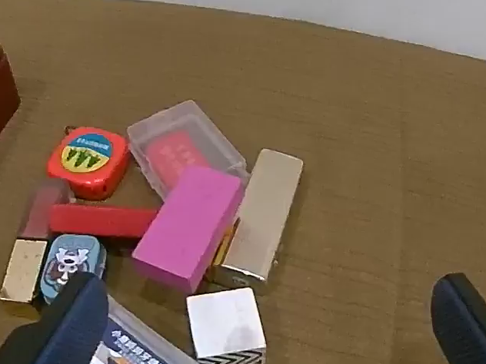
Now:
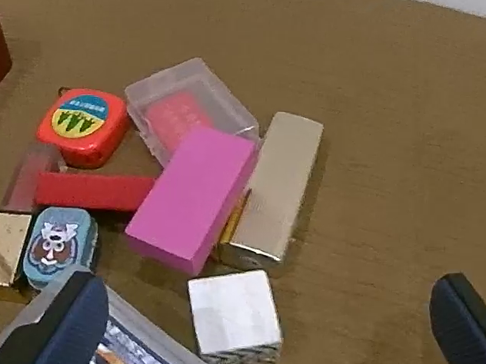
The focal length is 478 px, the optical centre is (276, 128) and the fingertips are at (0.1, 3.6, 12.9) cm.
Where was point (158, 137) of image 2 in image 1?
[157, 173]
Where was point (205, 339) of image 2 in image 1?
[201, 346]
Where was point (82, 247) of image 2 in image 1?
[93, 269]
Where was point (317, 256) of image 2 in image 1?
[298, 276]
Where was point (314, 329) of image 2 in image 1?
[297, 341]
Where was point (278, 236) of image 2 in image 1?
[264, 259]
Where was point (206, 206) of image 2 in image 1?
[200, 232]
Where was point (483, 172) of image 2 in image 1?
[456, 200]
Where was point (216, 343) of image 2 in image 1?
[210, 350]
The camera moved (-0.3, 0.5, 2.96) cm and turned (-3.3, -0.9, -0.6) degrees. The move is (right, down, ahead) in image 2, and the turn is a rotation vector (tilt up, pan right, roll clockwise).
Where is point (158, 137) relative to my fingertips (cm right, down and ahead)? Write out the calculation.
Match in image 1: (157, 173)
Lens distortion: small
With the camera's turn undone = (157, 173) rotated by (3.3, 0.9, 0.6) degrees = (165, 144)
Shift in x = 165 − 158 = 7 px, too small to triangulate
Estimated depth ≈ 25.0 cm
Right of the camera = (x − centre x) × depth ÷ focal length = (158 − 276) × 25.0 ÷ 478 = -6.2 cm
Down from the camera = (y − centre y) × depth ÷ focal length = (137 − 128) × 25.0 ÷ 478 = 0.5 cm
Offset = (right, down, depth) − fingertips = (-6.2, 0.5, 25.0) − (0.1, 3.6, 12.9) = (-6.3, -3.1, 12.1) cm
Would closing now pinch that exact spot? no
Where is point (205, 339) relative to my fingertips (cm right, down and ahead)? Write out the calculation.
Match in image 1: (201, 346)
Lens distortion: too large to triangulate
Estimated depth ≈ 16.6 cm
Right of the camera ≈ -2.7 cm
Down from the camera ≈ 7.9 cm
Offset = (right, down, depth) − fingertips = (-2.7, 7.9, 16.6) − (0.1, 3.6, 12.9) = (-2.8, 4.3, 3.7) cm
Would closing now pinch that exact spot? no
